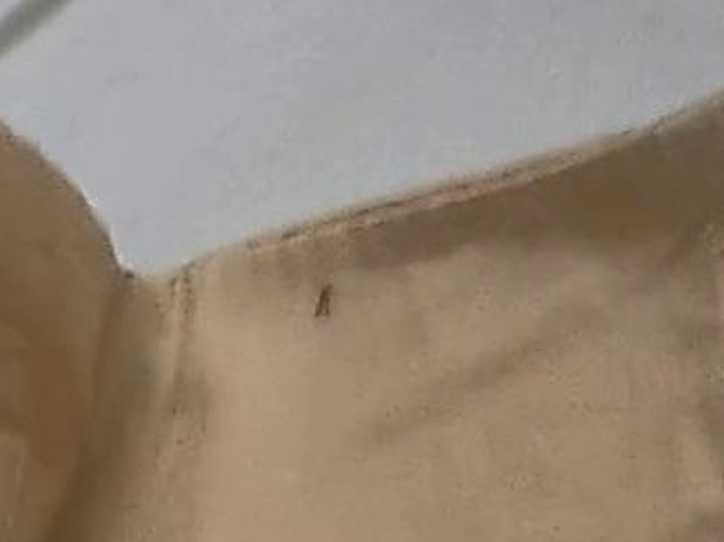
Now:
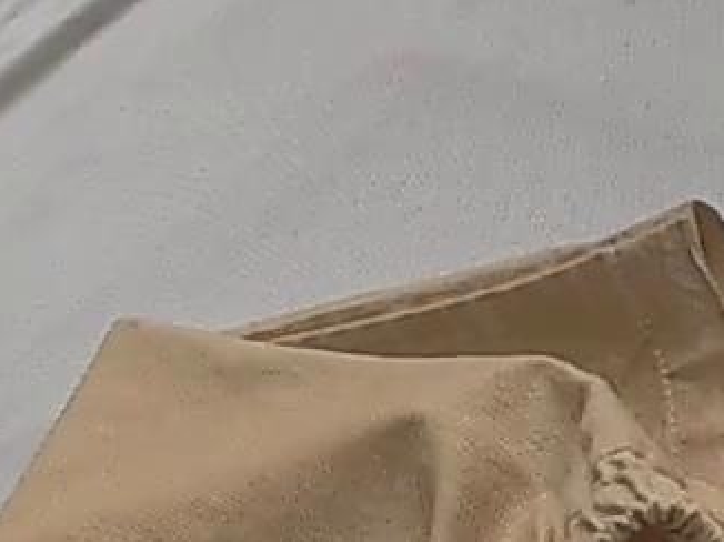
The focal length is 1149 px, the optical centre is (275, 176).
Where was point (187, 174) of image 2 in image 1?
[220, 84]
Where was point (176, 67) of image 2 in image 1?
out of view
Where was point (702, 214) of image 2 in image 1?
out of view
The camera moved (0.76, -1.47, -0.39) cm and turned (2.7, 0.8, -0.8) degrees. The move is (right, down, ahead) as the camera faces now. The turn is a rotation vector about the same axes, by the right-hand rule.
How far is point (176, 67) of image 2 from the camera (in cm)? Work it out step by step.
Match in image 1: out of view, so can't triangulate
Depth ≈ 56.5 cm
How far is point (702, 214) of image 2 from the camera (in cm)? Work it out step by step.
Match in image 1: out of view, so can't triangulate
Depth ≈ 27.1 cm
